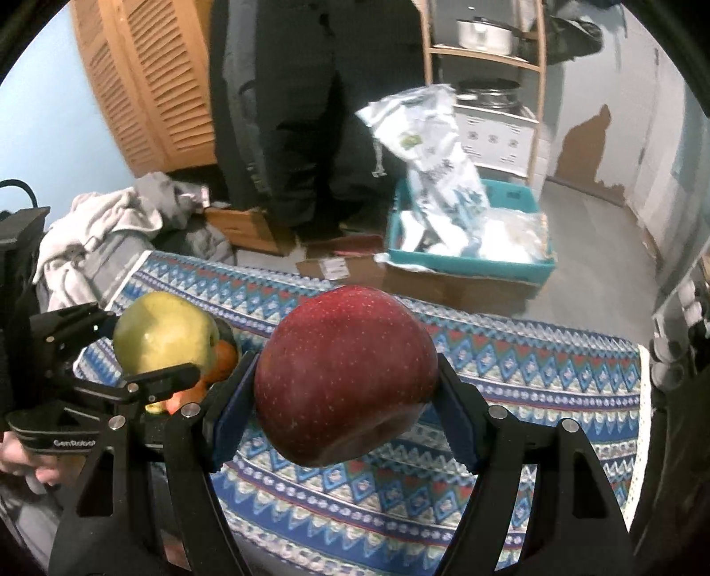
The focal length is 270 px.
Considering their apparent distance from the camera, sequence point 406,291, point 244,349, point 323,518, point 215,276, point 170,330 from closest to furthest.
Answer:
1. point 170,330
2. point 323,518
3. point 244,349
4. point 215,276
5. point 406,291

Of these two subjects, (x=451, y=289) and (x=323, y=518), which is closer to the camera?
(x=323, y=518)

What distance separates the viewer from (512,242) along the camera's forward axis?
46.8 cm

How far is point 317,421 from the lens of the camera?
74 millimetres

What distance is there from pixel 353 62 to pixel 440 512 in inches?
28.83

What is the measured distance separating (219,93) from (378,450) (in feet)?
2.504

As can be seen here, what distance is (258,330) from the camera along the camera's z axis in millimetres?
429

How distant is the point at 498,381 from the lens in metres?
0.314

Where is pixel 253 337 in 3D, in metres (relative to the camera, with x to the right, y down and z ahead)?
(-0.147, 0.083, 0.425)

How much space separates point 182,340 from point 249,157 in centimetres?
56.8

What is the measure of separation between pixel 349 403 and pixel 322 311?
0.031 m

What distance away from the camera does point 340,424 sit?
0.074 m

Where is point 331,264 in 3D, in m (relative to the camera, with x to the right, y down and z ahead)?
(-0.033, -0.064, 0.784)

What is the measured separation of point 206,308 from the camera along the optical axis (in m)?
0.479

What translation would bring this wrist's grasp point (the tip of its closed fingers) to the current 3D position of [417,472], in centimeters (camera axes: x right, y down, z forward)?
(8.9, 19.0, 13.9)

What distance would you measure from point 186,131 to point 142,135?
0.284 meters

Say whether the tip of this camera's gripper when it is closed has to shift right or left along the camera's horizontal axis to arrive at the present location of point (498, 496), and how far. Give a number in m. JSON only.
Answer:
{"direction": "right", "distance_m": 0.034}

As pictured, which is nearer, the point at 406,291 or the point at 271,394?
the point at 271,394

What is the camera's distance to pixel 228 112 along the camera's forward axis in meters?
0.505

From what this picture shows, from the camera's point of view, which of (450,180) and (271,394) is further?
(450,180)

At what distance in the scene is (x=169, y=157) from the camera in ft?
2.542

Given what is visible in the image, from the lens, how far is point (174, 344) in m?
0.141

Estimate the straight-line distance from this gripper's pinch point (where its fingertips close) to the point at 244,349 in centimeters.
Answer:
33.3

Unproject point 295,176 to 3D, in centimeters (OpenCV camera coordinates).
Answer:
(-10.4, -24.0, 55.7)

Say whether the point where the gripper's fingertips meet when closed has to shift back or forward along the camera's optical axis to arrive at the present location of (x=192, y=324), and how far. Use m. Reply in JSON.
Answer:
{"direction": "forward", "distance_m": 0.024}

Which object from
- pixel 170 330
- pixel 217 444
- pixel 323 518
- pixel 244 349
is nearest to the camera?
pixel 217 444

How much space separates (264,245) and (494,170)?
80.9cm
